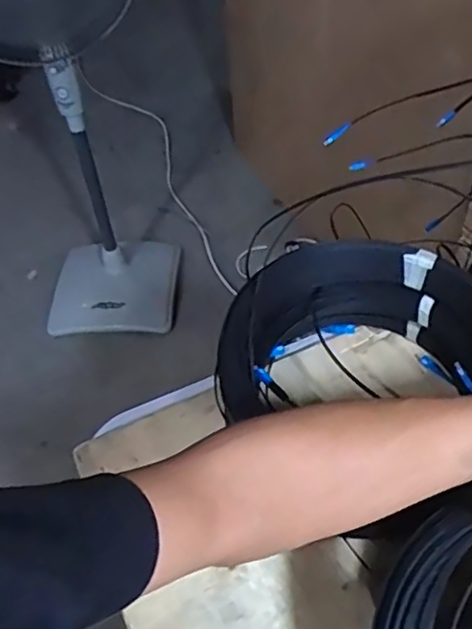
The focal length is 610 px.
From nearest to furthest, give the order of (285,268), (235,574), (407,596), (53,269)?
(407,596)
(235,574)
(285,268)
(53,269)

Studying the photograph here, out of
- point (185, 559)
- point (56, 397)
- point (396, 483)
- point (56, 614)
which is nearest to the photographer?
point (56, 614)

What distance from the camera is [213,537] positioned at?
0.330 m

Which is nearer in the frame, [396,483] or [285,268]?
[396,483]

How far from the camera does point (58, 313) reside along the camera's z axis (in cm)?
191.3

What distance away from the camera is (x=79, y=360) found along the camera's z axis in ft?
6.073

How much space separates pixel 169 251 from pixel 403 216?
0.815 meters

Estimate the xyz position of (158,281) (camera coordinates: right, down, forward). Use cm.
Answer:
(-23.5, -10.2, 189.8)

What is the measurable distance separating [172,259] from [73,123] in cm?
56.8

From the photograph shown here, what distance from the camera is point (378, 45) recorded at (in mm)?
1878

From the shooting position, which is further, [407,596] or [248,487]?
[407,596]

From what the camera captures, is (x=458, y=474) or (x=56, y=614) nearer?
(x=56, y=614)

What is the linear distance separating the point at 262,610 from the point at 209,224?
1.770 meters

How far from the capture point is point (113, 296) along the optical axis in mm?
1894

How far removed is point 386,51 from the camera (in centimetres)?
188.4

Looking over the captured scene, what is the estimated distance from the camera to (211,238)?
2219mm

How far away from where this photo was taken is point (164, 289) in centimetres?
188.1

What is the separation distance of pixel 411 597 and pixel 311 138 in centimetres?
203.0

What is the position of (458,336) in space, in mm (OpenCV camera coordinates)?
(261, 26, 694)

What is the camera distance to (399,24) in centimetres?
176.8

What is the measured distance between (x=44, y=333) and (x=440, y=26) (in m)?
1.470

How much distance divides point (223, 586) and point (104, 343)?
4.332ft

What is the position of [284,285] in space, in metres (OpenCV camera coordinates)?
(0.055, -0.032, 0.677)
